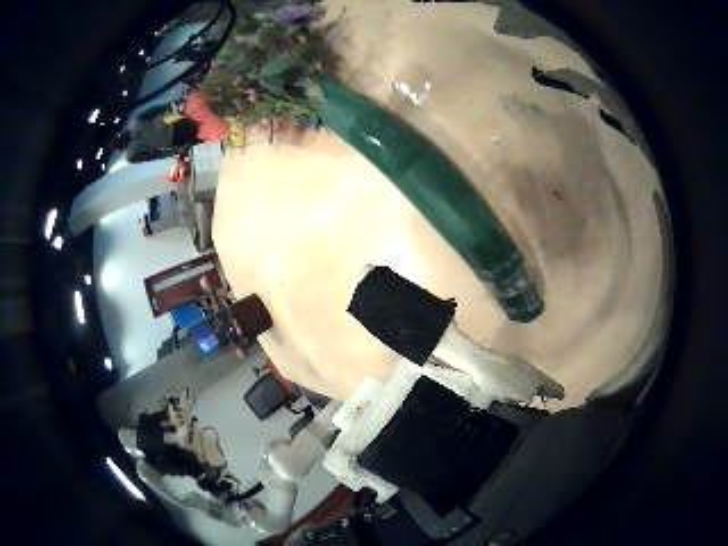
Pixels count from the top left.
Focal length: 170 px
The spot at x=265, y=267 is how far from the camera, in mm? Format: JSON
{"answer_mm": 359}

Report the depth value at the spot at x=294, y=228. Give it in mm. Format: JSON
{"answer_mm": 249}

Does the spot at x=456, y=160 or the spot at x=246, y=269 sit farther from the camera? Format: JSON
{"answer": "spot at x=246, y=269"}

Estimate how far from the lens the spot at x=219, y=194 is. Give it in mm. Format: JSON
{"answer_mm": 435}

